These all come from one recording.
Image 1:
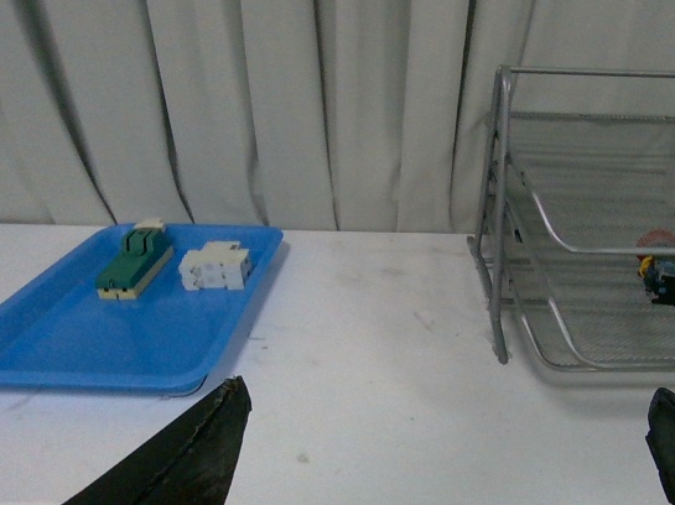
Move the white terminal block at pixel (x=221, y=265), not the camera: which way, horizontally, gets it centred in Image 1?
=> Right
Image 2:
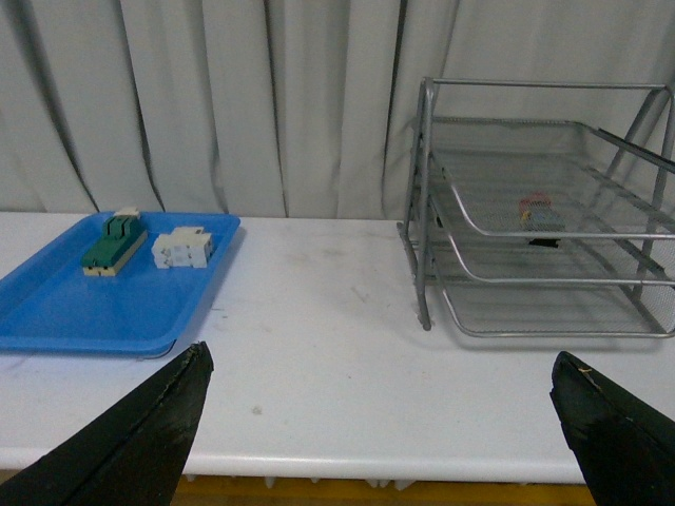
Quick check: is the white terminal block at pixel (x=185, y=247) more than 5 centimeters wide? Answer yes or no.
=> Yes
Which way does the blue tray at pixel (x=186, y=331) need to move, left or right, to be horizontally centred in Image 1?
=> Right
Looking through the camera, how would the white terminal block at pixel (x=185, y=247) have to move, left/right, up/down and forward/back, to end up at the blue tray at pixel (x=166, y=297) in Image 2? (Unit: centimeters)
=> Left by 0.9 centimeters, down by 6.7 centimeters, back by 4.6 centimeters
